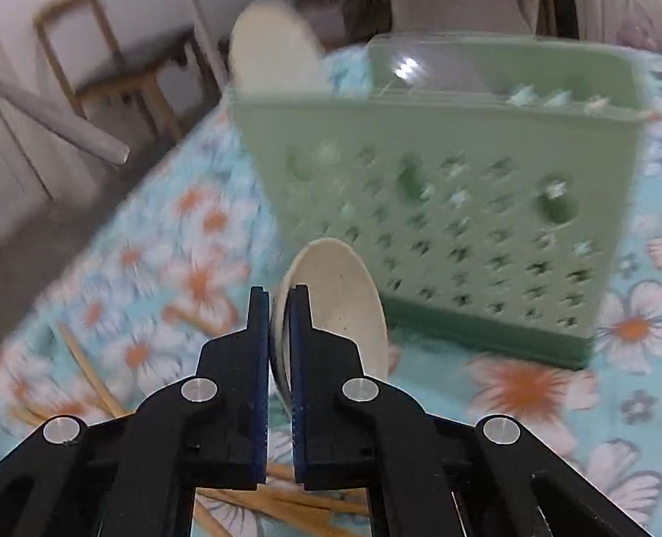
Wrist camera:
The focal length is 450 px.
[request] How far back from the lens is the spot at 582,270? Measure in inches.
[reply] About 6.3 inches.
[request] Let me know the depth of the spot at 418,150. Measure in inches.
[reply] About 6.3 inches.
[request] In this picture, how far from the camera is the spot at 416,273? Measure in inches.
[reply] About 8.4 inches.
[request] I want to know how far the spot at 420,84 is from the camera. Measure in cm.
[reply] About 16.4 centimeters.
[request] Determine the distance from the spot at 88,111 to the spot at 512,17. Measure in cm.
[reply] About 149.1 centimeters.
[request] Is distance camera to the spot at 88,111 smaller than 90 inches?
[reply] Yes.
